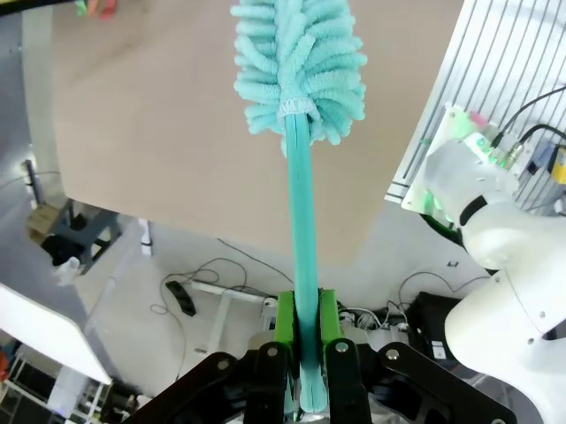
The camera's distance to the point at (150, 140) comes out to 47.0 cm.
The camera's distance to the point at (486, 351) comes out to 31.7 cm.
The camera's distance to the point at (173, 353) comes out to 278.2 cm.
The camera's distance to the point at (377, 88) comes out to 39.4 cm.
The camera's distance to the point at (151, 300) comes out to 225.7 cm.
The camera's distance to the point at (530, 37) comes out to 40.5 cm.
